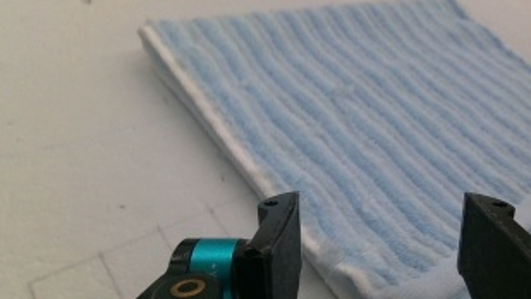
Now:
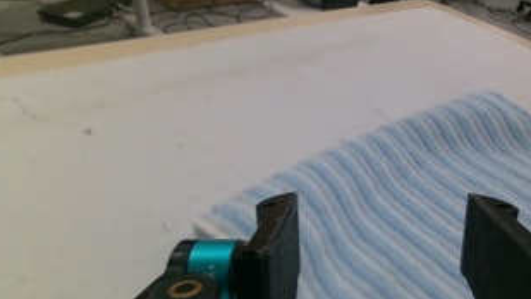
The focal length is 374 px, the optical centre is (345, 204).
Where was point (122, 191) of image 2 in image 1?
[121, 60]
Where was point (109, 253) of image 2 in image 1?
[103, 113]
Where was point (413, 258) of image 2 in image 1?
[420, 167]
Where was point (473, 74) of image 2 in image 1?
[497, 17]
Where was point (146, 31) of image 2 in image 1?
out of view
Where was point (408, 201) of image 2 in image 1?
[420, 117]
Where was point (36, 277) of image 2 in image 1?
[23, 122]
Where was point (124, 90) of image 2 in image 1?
out of view
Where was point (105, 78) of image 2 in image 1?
out of view
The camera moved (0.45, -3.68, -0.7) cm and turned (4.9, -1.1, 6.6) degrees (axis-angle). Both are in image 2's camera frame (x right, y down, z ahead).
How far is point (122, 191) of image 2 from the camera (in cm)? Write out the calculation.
Match in image 1: (121, 60)
Lens distortion: small
Without the rotation = (121, 60) rotated by (-4.9, 1.1, -6.6) degrees = (124, 122)
Parallax in y = 122 - 191 = -69 px
Pixels from centre = 122 - 204 = -82 px
Depth = (focal length * move down - pixels from centre * move ahead) / parallax = (374 * (-3.68) - (-82) * (-0.7)) / (-69) = (-1376.32 - 57.4) / (-69) = -1433.72 / (-69) = 20.8 cm
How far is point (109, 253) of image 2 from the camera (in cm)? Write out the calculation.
Match in image 1: (103, 113)
Lens distortion: small
Without the rotation = (103, 113) rotated by (-4.9, 1.1, -6.6) degrees = (109, 174)
Parallax in y = 174 - 253 = -79 px
Pixels from centre = 174 - 204 = -30 px
Depth = (focal length * move down - pixels from centre * move ahead) / parallax = (374 * (-3.68) - (-30) * (-0.7)) / (-79) = (-1376.32 - 21) / (-79) = -1397.32 / (-79) = 17.7 cm
